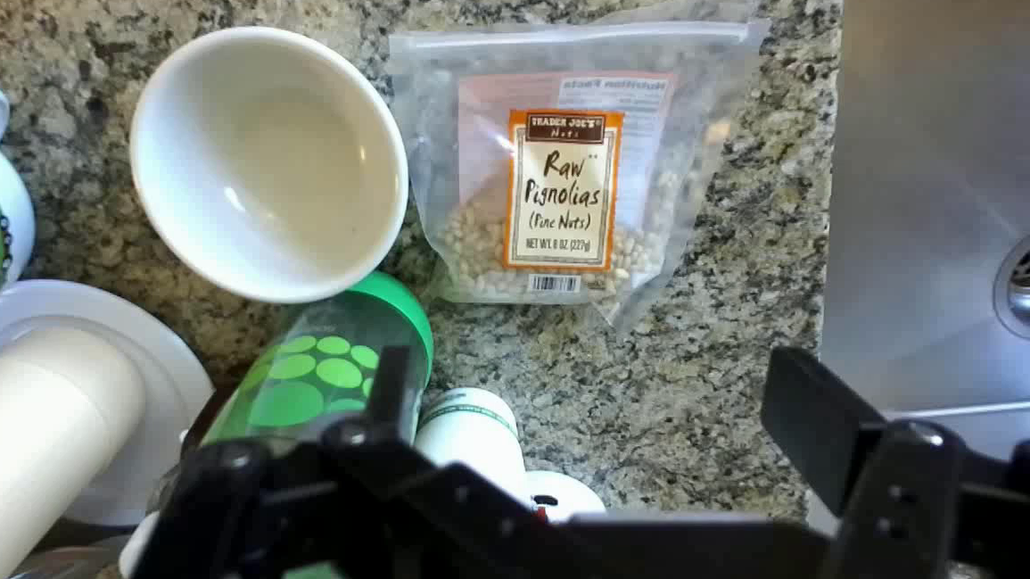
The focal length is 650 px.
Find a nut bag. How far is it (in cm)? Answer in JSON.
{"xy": [562, 188], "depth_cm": 33.5}
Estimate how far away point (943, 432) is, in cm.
11.4
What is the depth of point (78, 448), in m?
0.371
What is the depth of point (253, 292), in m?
0.332
